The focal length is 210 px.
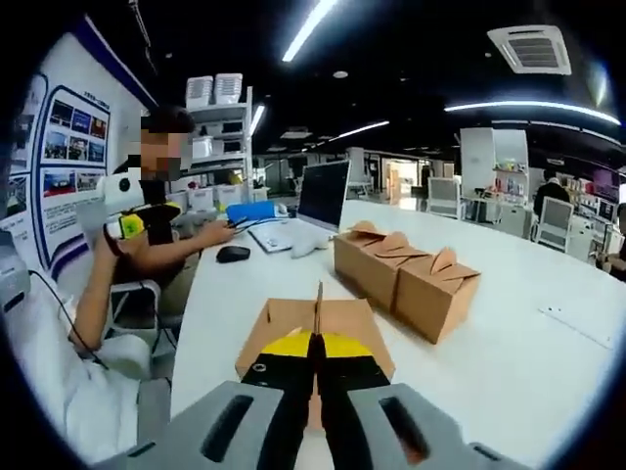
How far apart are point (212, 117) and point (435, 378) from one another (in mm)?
2706

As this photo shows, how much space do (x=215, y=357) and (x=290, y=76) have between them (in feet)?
12.210

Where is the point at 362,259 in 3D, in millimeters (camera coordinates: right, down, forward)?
(83, 43, 360)

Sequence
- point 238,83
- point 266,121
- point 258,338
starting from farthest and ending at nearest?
point 266,121
point 238,83
point 258,338

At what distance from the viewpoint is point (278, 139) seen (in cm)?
556.7

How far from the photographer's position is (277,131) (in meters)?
5.302

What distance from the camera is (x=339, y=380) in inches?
2.55

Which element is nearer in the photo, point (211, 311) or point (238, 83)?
point (211, 311)

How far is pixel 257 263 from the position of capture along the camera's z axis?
51.8 centimetres

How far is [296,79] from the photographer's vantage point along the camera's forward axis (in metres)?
2.757

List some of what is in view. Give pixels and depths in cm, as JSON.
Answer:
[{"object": "laptop", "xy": [323, 196], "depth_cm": 77.6}, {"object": "dark shirt", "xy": [146, 269], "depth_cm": 49.3}, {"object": "box", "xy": [293, 323], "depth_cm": 13.4}]

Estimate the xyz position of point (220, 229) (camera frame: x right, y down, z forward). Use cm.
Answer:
(-34.6, -2.2, 68.9)

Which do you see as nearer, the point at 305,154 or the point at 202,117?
the point at 202,117

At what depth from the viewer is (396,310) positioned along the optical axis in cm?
29.4

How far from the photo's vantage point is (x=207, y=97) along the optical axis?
1.624 m

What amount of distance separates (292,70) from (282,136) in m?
2.846

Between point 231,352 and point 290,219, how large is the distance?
0.780 meters

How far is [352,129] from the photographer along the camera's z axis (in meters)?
5.080
